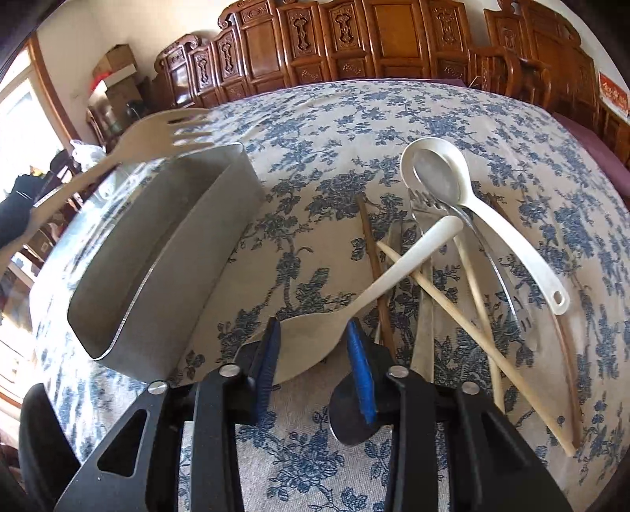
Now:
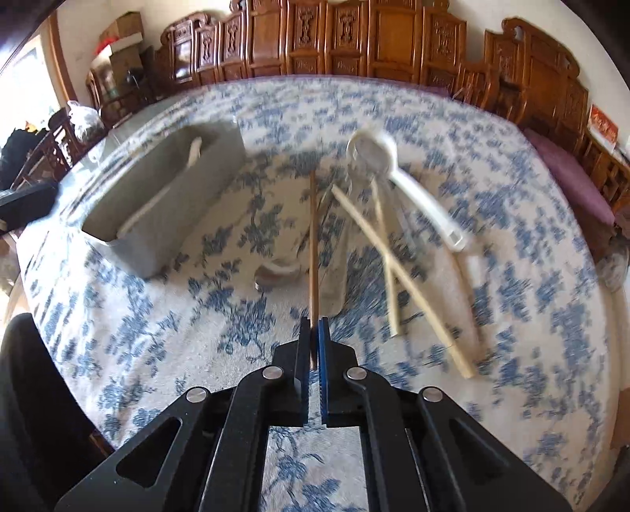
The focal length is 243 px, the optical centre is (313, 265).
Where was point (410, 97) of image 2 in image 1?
[437, 92]
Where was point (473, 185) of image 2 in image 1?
[549, 201]
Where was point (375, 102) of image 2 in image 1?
[404, 102]
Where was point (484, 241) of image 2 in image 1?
[579, 285]
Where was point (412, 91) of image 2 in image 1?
[435, 85]
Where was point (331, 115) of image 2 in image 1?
[359, 123]
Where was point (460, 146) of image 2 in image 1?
[515, 147]
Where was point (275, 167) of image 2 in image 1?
[304, 204]
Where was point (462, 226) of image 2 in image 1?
[557, 270]
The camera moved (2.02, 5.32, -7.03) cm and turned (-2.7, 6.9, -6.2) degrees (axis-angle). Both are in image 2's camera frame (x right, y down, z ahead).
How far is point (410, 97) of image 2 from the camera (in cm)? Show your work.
Same point in image 1: (437, 92)
Lens distortion: too large to triangulate
Depth ≈ 43.1 cm
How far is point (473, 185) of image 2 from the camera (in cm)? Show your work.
Same point in image 1: (549, 201)
Lens distortion: too large to triangulate
Depth ≈ 23.8 cm
